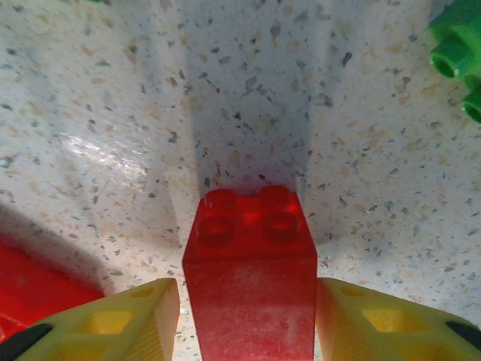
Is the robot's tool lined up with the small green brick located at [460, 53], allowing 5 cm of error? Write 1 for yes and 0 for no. 0
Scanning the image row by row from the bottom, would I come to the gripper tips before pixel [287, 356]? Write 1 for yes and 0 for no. 0
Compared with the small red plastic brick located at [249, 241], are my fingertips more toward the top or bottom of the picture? bottom
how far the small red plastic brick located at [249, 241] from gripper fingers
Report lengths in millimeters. 29
